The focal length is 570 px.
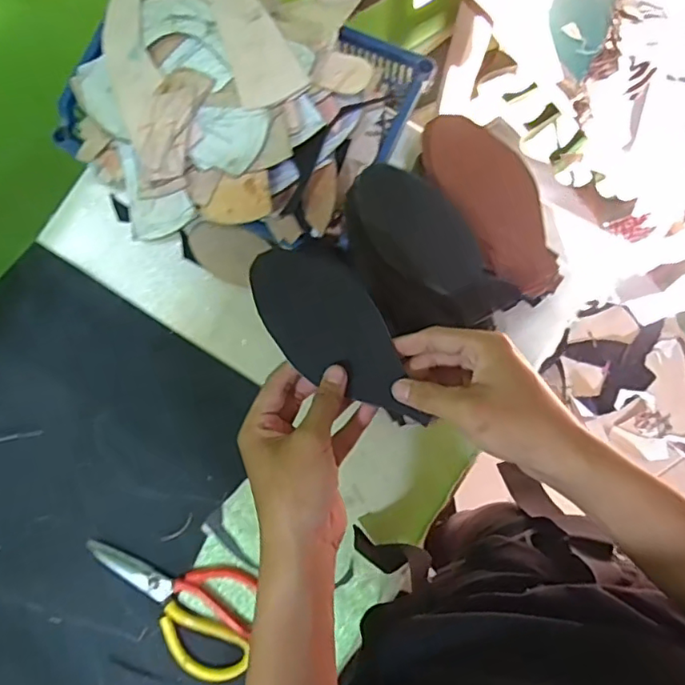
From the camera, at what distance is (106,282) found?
69.3 cm

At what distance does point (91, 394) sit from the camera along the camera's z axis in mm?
668

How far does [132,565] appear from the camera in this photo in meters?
0.62

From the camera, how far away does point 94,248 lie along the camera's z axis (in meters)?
0.70

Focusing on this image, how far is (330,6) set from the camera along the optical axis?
63.3 cm

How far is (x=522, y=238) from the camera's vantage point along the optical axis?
54.6 cm

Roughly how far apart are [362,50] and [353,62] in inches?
4.34

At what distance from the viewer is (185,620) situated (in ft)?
2.01

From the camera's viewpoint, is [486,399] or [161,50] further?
[161,50]

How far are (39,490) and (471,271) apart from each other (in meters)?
0.52

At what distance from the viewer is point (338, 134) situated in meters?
0.60

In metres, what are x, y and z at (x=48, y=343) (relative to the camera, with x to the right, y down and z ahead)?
(-0.348, 0.001, 0.679)

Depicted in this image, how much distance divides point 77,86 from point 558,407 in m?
0.58

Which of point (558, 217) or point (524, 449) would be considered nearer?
point (524, 449)

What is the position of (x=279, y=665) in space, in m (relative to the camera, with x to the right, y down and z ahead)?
(-0.037, 0.188, 0.333)

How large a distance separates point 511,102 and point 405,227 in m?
0.82

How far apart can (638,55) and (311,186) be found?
1.786ft

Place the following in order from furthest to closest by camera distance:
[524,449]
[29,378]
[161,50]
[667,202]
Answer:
[667,202] → [29,378] → [161,50] → [524,449]

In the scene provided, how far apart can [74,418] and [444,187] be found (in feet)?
1.59

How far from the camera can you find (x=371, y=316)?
423 millimetres

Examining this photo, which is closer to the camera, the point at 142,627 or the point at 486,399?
the point at 486,399

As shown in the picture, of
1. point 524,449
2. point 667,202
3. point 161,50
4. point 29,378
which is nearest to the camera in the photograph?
point 524,449

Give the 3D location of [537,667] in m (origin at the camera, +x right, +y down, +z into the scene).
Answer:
(0.106, 0.177, 0.311)
